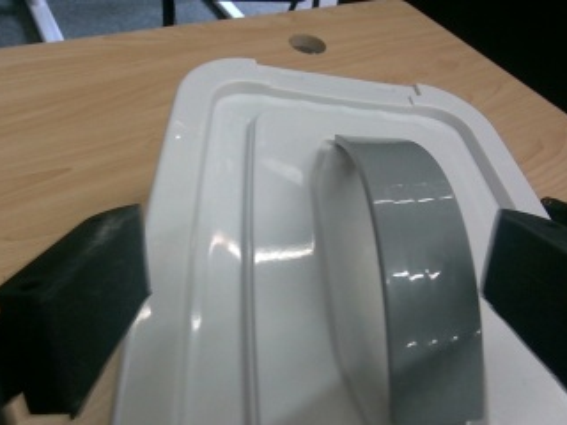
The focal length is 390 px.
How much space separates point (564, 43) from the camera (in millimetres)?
974

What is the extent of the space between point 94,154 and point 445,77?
1.420 feet

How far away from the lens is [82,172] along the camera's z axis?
0.31m

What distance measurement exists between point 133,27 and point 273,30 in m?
1.33

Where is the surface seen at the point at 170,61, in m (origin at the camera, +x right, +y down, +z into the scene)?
(-0.127, -0.171, 0.431)

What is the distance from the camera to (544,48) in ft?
3.29

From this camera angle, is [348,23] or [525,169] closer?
[525,169]

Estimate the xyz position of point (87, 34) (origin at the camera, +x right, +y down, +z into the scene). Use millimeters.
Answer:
(-771, -701, 1498)

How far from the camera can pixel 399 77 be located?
1.594 ft

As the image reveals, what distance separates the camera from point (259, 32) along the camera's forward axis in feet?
1.64

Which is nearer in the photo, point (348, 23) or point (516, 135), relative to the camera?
point (516, 135)

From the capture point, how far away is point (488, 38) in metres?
1.07

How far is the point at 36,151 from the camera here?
319mm

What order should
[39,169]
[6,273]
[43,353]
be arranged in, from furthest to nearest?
1. [39,169]
2. [6,273]
3. [43,353]

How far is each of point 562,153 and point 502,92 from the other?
11.2 centimetres

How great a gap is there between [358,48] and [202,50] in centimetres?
20.7

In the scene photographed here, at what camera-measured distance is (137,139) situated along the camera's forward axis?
0.35m

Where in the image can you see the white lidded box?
[259, 232]
